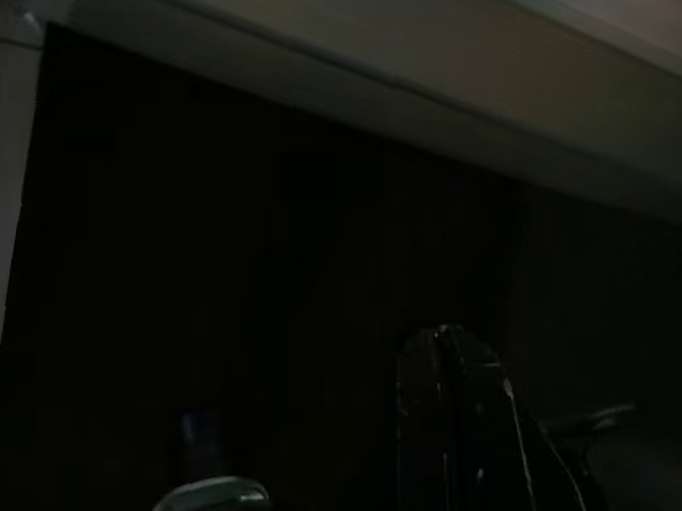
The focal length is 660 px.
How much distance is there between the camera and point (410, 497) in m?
0.070

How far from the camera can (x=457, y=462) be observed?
7.3cm

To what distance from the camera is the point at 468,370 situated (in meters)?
0.086

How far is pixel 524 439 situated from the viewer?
0.076 m
